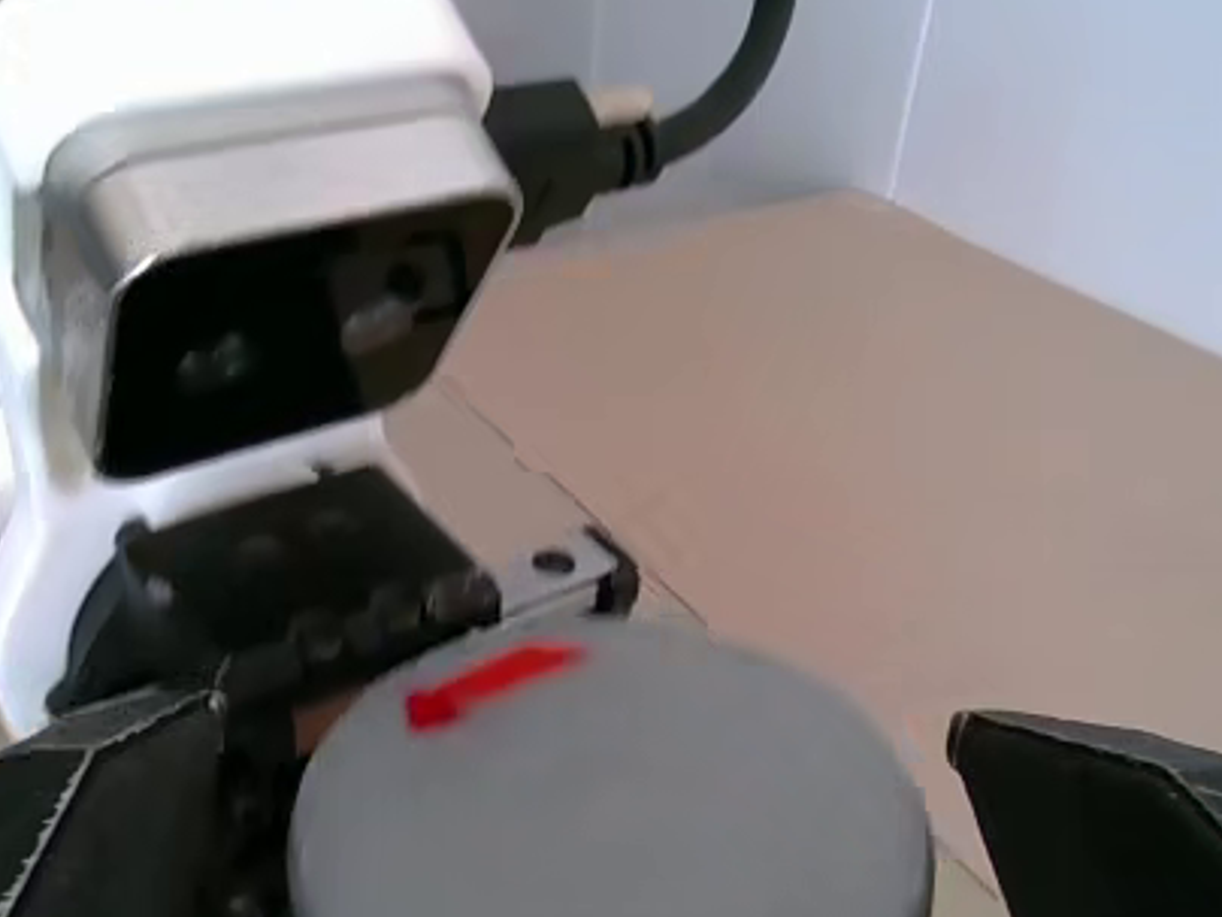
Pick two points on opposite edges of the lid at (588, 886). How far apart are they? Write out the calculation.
Actual size ≈ 4.7 cm
Edges: (294, 886), (930, 886)
Size in the image = 930 − 294 = 636 px
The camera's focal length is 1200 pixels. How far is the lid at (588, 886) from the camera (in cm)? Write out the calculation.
Distance = focal length × actual size ÷ size in the image = 1200 × 4.7 ÷ 636 = 8.9 cm
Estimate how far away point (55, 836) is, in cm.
6.8
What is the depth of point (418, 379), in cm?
13.8
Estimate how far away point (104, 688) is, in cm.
14.4
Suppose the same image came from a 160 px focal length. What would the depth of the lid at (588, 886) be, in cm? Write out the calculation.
Distance = focal length × actual size ÷ size in the image = 160 × 4.7 ÷ 636 = 1.2 cm
